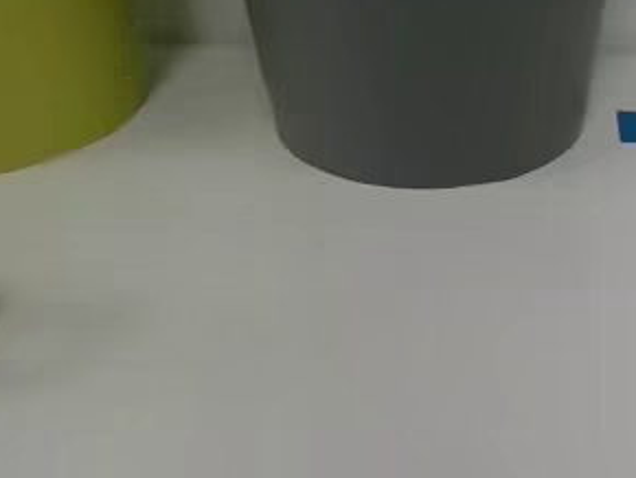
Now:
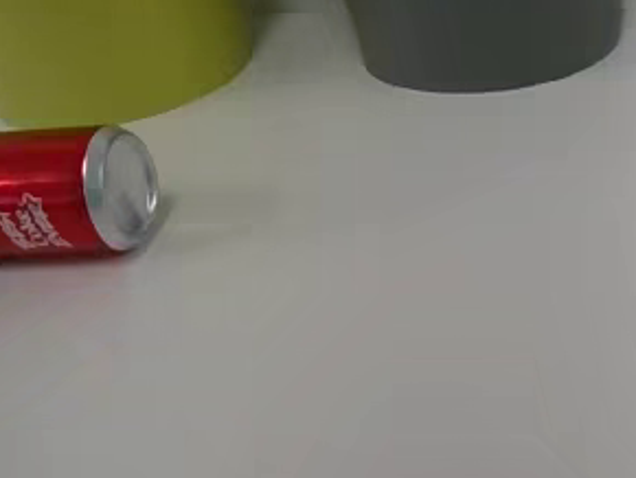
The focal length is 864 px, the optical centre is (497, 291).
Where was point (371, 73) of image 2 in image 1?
[284, 143]
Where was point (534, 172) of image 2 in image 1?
[464, 312]
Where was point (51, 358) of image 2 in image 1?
out of view
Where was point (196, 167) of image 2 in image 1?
[42, 255]
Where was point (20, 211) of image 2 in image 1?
out of view
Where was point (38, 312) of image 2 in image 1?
out of view
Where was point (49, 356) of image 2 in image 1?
out of view
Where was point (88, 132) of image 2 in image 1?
out of view
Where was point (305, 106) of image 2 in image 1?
[197, 179]
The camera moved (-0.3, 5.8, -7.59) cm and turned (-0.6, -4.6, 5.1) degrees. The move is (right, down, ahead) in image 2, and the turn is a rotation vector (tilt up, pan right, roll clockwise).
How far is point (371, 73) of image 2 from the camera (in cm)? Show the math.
Same point in image 1: (284, 143)
Lens distortion: small
Corrected for the turn = (284, 143) rotated by (0.6, 4.6, -5.1) degrees = (343, 152)
Disparity in y = 152 − 73 = 79 px
Pixels from centre = 152 − 291 = -139 px
Depth = (focal length × move down − pixels from centre × move ahead) / disparity = (864 × 5.8 − (-139) × (-7.59)) / 79 = (5011.2 − 1055.01) / 79 = 3956.19 / 79 = 50.1 cm
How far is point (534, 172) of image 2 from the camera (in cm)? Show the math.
Same point in image 1: (464, 312)
Lens distortion: small
Corrected for the turn = (464, 312) rotated by (0.6, 4.6, -5.1) degrees = (535, 303)
Disparity in y = 303 − 172 = 131 px
Pixels from centre = 303 − 291 = 12 px
Depth = (focal length × move down − pixels from centre × move ahead) / disparity = (864 × 5.8 − 12 × (-7.59)) / 131 = (5011.2 − (-91.08)) / 131 = 5102.28 / 131 = 38.9 cm
